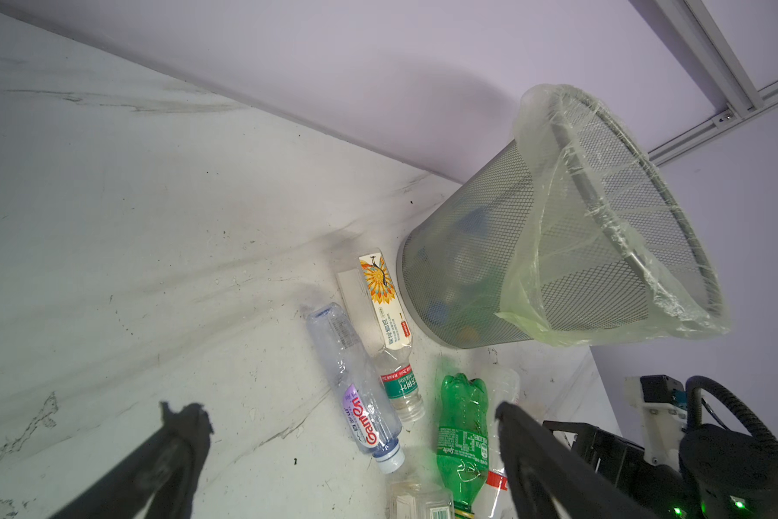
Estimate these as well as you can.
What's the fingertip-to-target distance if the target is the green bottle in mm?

342

